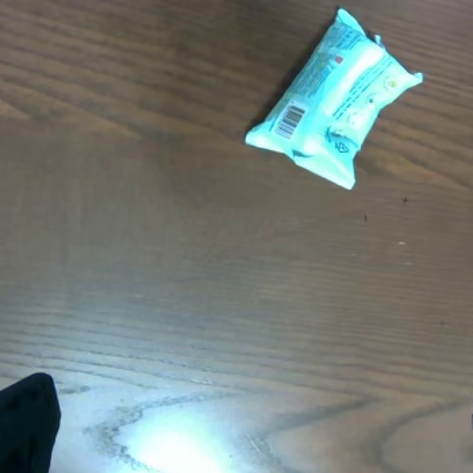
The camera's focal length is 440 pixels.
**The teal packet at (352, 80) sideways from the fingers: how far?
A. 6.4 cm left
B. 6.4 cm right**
B

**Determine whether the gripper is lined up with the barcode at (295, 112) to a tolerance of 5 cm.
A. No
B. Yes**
B

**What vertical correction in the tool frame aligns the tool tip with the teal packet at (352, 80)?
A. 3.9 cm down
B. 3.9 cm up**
B

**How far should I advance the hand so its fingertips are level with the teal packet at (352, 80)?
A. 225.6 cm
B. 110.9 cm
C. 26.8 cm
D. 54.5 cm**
C

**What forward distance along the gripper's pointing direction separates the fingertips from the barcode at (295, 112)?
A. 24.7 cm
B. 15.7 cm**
A

